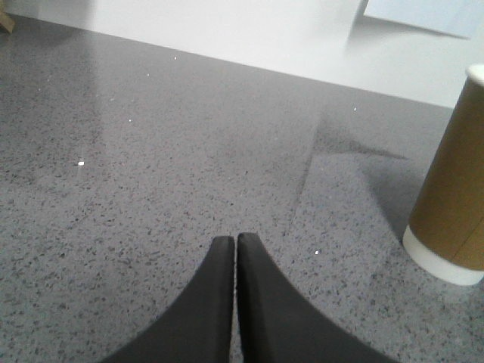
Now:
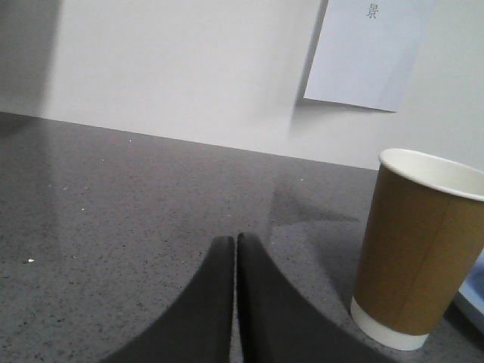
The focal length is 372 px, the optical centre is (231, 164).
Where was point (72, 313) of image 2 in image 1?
[122, 215]
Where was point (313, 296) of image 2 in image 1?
[363, 223]
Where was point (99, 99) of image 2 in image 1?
[145, 11]
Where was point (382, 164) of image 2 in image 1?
[469, 78]
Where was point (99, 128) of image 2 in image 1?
[144, 43]
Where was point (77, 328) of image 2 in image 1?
[126, 229]
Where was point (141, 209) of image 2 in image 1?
[188, 125]
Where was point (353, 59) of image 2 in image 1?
out of view
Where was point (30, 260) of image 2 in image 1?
[80, 163]
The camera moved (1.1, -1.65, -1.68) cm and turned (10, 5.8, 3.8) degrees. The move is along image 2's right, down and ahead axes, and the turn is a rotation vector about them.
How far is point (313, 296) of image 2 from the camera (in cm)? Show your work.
In image 1: (363, 223)
Lens distortion: small
Without the rotation = (363, 223) rotated by (-10, -5.8, -3.8) degrees = (332, 281)
Parallax in x = 332 - 313 = 19 px
Pixels from centre = 332 - 231 = 101 px
Depth = (focal length * move right - pixels from centre * move ahead) / parallax = (372 * 1.1 - 101 * (-1.68)) / 19 = (409.2 - (-169.68)) / 19 = 578.88 / 19 = 30.5 cm
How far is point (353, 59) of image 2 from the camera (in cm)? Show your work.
In image 1: out of view, so can't triangulate
Depth: about 61.3 cm
